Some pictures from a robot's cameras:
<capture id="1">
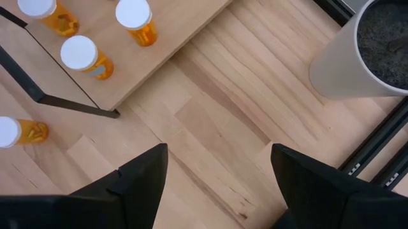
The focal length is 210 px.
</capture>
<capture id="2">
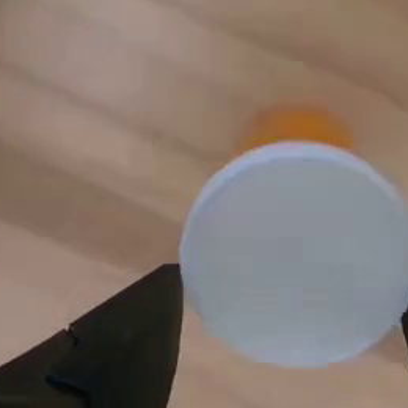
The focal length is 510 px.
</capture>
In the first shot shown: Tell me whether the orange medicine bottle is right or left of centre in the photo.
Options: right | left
left
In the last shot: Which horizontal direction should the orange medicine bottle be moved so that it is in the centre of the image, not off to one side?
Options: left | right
left
